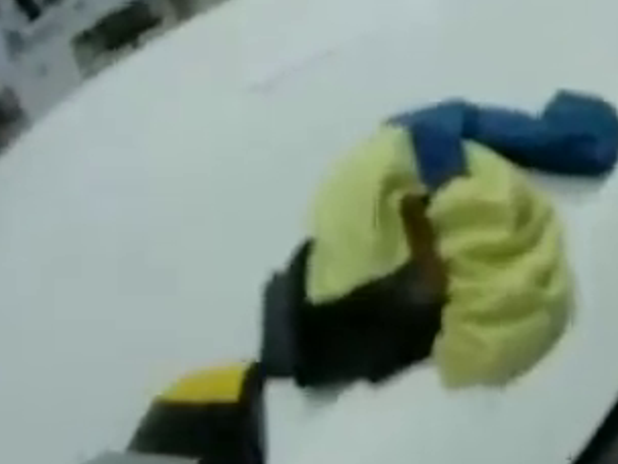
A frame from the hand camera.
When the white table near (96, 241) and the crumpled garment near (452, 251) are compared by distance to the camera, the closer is the crumpled garment.
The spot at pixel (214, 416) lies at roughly 9.7 centimeters from the camera.
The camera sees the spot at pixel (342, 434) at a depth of 25.8 centimeters.
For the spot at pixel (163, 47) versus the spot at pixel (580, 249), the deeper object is the spot at pixel (163, 47).
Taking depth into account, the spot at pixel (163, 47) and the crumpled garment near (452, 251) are 91.0 centimeters apart.
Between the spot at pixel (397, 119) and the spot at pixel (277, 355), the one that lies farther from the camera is the spot at pixel (397, 119).
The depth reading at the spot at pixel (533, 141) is 32.5 centimeters.
